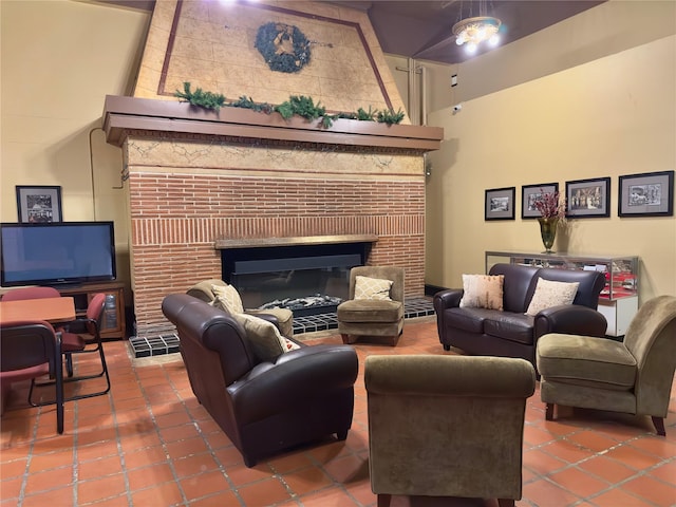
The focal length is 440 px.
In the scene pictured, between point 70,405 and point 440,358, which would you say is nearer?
point 440,358

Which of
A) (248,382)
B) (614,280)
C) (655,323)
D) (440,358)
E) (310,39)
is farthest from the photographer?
(310,39)

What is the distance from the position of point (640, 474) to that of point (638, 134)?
3.78 metres

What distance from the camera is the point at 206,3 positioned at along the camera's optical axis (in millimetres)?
5496

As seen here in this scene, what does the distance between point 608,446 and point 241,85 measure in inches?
203

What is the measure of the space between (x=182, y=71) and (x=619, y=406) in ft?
17.5

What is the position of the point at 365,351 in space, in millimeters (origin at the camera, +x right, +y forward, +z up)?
(296, 4672, -1033)

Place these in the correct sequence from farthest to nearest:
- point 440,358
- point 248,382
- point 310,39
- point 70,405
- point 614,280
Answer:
point 310,39, point 614,280, point 70,405, point 248,382, point 440,358

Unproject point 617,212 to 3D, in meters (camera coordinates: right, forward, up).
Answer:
(3.14, 4.97, 0.46)

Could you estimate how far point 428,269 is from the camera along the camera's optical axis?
7668 millimetres

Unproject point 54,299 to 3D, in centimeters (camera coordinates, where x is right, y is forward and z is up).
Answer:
(-250, 390, -41)

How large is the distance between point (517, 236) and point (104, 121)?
17.9ft

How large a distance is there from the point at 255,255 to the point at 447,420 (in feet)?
13.4

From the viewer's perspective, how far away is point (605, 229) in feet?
16.7

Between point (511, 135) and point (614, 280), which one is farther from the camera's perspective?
point (511, 135)

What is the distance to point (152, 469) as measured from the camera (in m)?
2.50

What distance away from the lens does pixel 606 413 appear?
3.16 meters

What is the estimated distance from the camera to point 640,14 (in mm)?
5242

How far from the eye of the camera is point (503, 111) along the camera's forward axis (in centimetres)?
621

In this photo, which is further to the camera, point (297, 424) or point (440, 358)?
point (297, 424)

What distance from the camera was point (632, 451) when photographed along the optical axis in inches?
103

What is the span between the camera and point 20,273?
4809mm

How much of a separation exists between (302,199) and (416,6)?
141 inches
